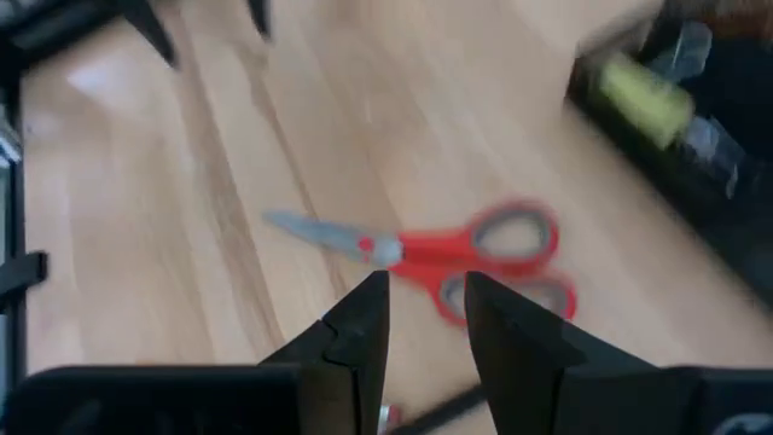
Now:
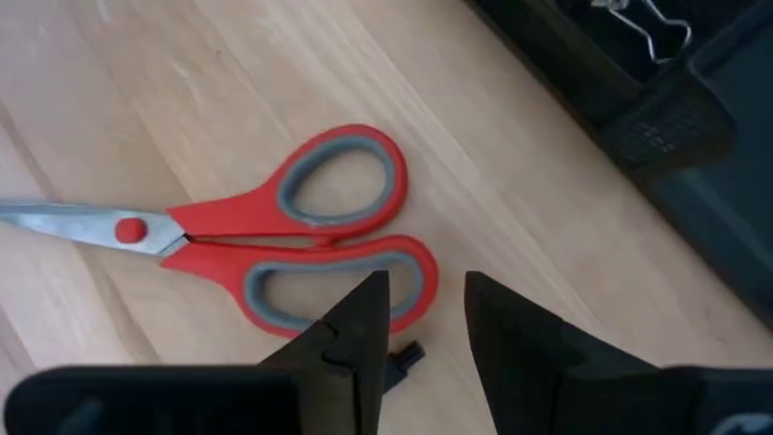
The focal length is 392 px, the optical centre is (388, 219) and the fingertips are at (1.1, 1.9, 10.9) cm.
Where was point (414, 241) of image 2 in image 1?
[561, 279]
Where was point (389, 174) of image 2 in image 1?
[545, 234]
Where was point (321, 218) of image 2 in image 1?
[498, 253]
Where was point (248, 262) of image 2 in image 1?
[444, 276]
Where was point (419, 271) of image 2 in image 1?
[566, 296]
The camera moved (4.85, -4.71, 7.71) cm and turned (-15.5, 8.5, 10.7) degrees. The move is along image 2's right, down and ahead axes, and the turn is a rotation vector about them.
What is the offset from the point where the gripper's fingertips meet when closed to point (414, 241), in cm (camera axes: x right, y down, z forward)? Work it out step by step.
Match in image 1: (561, 279)
Lens distortion: small
Corrected for the turn = (561, 279) rotated by (15.5, -8.5, -10.7) degrees = (494, 146)
Disparity in y = 146 - 241 = -95 px
Pixels from centre = 146 - 219 = -73 px
Depth = (focal length × move down - pixels from centre × move ahead) / disparity = (392 × (-4.71) - (-73) × 7.71) / (-95) = (-1846.32 - (-562.83)) / (-95) = -1283.49 / (-95) = 13.5 cm
Right of the camera = (x - centre x) × depth / focal length = (414 - 388) × 13.5 / 392 = 0.9 cm
Down from the camera = (y - centre y) × depth / focal length = (241 - 219) × 13.5 / 392 = 0.8 cm
Offset = (right, down, depth) - fingertips = (0.9, 0.8, 13.5) - (1.1, 1.9, 10.9) = (-0.2, -1.1, 2.6) cm
Would the fingertips close on that exact spot? no
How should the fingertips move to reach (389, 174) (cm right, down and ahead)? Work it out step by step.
Match in image 1: (545, 234)
Lens distortion: small
Corrected for the turn = (545, 234) rotated by (15.5, -8.5, -10.7) degrees = (475, 104)
Disparity in x = 475 - 389 = 86 px
Pixels from centre = 475 - 388 = 87 px
Depth = (focal length × move right - pixels from centre × move ahead) / disparity = (392 × 4.85 - 87 × 7.71) / 86 = (1901.2 - 670.77) / 86 = 1230.43 / 86 = 14.3 cm
Right of the camera = (x - centre x) × depth / focal length = (389 - 388) × 14.3 / 392 = 0.0 cm
Down from the camera = (y - centre y) × depth / focal length = (174 - 219) × 14.3 / 392 = -1.6 cm
Offset = (right, down, depth) - fingertips = (0.0, -1.6, 14.3) - (1.1, 1.9, 10.9) = (-1.1, -3.5, 3.4) cm
Would the fingertips close on that exact spot? no
